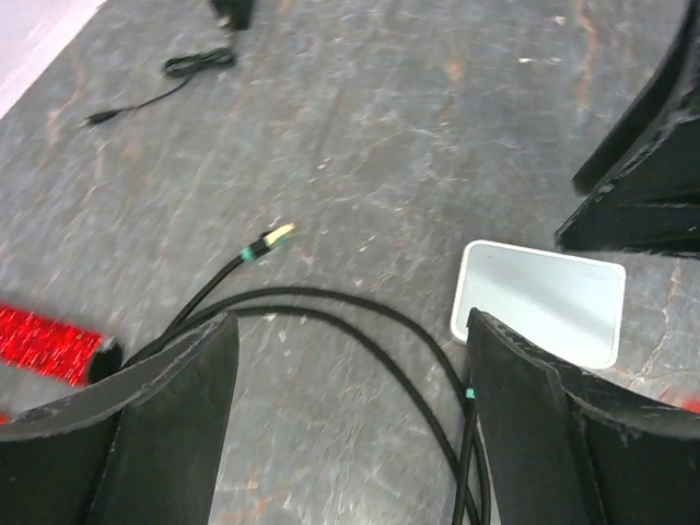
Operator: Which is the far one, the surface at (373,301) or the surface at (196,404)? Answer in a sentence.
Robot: Out of the surface at (373,301) and the surface at (196,404), the one further from the camera is the surface at (373,301).
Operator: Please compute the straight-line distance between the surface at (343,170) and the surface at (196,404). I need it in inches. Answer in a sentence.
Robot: The segment joining the surface at (343,170) and the surface at (196,404) has a length of 11.4 inches.
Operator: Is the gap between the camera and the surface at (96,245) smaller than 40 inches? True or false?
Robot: True.
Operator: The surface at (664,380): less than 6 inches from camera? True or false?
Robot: False.
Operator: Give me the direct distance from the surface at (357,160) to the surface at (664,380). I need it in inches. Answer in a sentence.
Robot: A straight line from the surface at (357,160) to the surface at (664,380) would be 10.4 inches long.
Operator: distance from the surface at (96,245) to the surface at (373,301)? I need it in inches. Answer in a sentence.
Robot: The direct distance between the surface at (96,245) and the surface at (373,301) works out to 9.2 inches.
